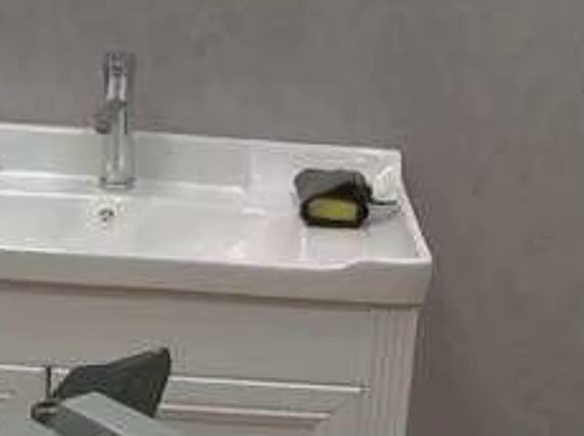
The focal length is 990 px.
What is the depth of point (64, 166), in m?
1.42
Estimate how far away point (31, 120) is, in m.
1.43
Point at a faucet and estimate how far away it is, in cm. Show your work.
Position in the image: (112, 122)
Edge pixels: (112, 51), (112, 188)
Apparent size = 188 − 51 = 137 px
True size ≈ 19.3 cm
Depth = focal length × true size / apparent size = 990 × 19.3 / 137 = 139.5 cm
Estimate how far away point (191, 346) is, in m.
1.02
